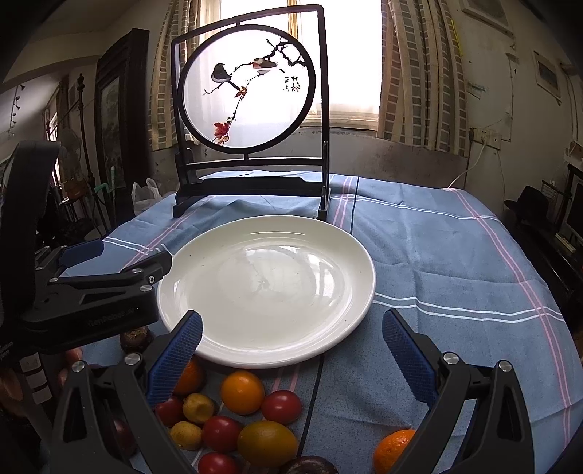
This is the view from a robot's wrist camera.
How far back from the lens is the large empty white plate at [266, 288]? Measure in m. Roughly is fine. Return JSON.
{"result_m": 0.26}
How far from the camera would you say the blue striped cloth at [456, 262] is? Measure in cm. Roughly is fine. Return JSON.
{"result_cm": 29}
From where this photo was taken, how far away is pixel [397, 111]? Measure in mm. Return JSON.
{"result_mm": 738}
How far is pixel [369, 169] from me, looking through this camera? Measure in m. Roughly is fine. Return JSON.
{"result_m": 1.03}
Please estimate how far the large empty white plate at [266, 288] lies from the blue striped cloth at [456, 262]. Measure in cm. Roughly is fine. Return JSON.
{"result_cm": 29}
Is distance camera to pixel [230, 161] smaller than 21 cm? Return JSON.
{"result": false}
